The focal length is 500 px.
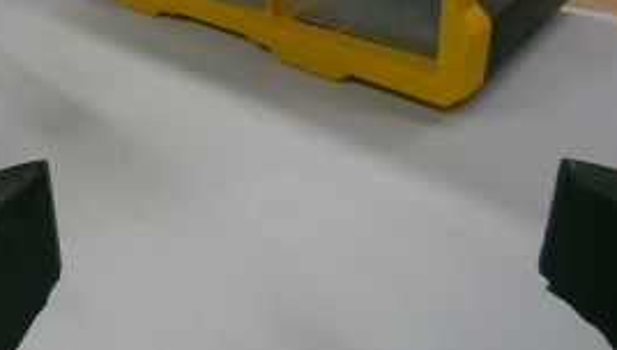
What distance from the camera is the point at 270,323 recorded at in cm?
17.9

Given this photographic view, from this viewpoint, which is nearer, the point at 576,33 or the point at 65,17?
the point at 576,33

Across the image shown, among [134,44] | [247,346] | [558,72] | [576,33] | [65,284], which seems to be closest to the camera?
[247,346]

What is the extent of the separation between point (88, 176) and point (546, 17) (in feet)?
0.900

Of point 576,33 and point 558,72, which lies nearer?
point 558,72

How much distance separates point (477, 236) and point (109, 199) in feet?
0.535

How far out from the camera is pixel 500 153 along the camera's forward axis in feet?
0.782

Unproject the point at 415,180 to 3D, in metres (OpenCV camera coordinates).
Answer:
(0.047, 0.002, 0.229)

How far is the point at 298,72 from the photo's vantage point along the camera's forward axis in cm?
30.6

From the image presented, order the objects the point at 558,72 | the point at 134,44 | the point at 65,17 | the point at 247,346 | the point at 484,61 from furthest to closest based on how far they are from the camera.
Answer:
the point at 65,17 → the point at 134,44 → the point at 558,72 → the point at 484,61 → the point at 247,346

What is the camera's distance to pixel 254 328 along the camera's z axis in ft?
0.583

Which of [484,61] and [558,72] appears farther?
[558,72]

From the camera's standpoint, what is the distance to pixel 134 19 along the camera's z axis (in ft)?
1.294

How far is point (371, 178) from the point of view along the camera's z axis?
0.232m

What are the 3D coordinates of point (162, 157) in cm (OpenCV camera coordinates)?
(-7.6, -0.9, 25.4)

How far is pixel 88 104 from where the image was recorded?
299 mm

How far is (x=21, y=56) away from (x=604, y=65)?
0.391 m

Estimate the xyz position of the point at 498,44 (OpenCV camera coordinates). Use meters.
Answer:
(0.092, -0.064, 0.254)

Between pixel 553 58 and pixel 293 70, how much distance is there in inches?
5.86

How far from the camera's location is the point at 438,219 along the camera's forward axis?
210mm

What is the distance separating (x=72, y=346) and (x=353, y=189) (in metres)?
0.129

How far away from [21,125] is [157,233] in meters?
0.142

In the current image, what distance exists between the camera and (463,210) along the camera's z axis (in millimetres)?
214
